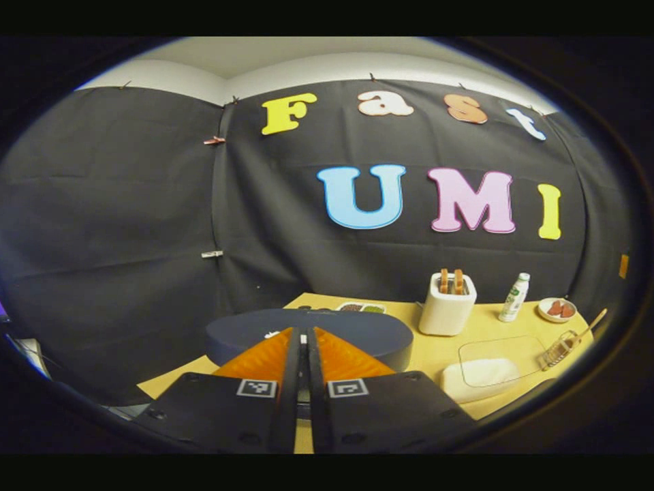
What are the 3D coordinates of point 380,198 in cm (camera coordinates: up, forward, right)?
(20.6, 80.1, 20.9)

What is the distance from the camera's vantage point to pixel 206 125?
0.836 metres

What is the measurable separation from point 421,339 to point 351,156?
0.768 metres

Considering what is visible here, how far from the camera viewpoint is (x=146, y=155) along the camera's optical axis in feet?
1.937

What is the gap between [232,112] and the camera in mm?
867

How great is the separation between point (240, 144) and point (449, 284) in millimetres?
1081

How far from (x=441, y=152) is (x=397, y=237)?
0.436 m

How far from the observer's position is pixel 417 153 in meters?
0.729

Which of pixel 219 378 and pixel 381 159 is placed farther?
pixel 381 159

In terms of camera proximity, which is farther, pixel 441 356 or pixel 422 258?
pixel 422 258

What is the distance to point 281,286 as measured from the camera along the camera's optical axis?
3.231 ft

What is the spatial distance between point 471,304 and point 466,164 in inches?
23.84

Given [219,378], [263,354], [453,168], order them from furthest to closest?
[453,168], [263,354], [219,378]

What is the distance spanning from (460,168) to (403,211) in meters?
0.325

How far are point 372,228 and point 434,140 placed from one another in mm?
490

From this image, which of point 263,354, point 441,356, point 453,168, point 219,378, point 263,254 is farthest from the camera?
point 263,254

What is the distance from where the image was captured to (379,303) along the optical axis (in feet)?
2.640

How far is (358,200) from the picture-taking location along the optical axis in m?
0.820

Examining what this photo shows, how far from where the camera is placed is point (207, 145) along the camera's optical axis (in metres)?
0.872

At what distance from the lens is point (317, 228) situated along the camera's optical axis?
0.882 metres

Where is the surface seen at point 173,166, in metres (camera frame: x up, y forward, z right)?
(0.413, 0.727, -0.671)

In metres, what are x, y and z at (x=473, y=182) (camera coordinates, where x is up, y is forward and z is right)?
(0.281, 0.682, 0.590)

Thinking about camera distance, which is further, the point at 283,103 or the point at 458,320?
the point at 283,103
